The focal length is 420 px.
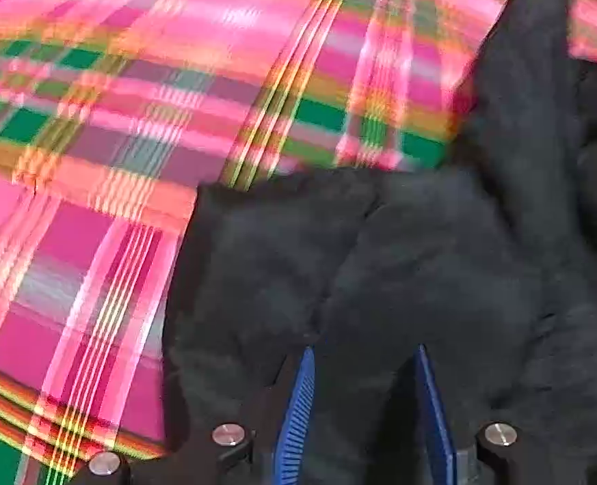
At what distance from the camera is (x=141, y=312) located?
19.1 centimetres

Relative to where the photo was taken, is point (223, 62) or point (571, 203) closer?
point (571, 203)

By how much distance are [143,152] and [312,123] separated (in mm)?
112

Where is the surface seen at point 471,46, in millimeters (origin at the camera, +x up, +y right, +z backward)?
(216, 182, -392)

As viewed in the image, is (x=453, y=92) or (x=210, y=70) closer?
(x=210, y=70)

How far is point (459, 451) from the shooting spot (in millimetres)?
69

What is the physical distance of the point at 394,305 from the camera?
0.16 metres

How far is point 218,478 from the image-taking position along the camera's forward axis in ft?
0.22

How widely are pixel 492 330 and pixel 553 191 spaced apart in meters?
0.11

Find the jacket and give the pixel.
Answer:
[507, 288]

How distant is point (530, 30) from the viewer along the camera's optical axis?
0.24m

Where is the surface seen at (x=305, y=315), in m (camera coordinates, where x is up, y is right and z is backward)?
(-0.029, 0.002, -0.165)

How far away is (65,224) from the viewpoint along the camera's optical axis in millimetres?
207

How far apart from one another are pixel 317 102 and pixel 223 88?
0.07 meters

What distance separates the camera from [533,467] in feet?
0.19

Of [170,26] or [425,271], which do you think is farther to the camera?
[170,26]

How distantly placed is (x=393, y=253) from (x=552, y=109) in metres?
0.16

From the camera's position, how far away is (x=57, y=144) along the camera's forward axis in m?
0.23
